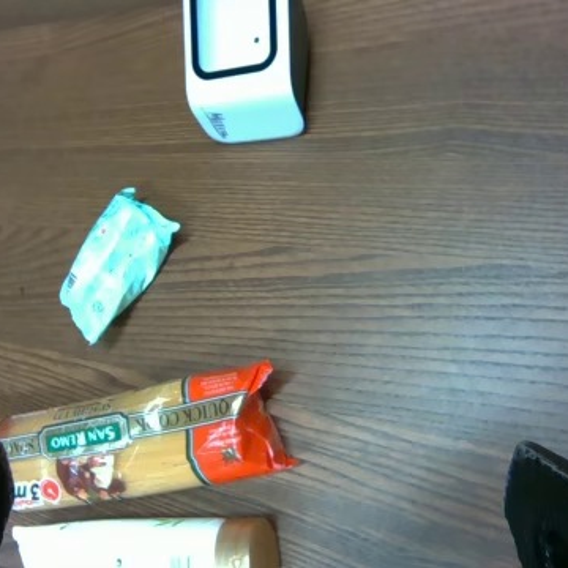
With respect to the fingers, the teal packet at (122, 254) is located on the left.
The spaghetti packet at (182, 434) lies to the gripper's left.
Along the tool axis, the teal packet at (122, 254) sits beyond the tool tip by 33.7 centimetres.
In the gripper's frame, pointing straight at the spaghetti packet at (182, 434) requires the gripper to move down.
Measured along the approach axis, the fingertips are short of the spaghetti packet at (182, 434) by 20.8 centimetres.
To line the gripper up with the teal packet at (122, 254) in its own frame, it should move 11.7 centimetres left and 9.0 centimetres down.
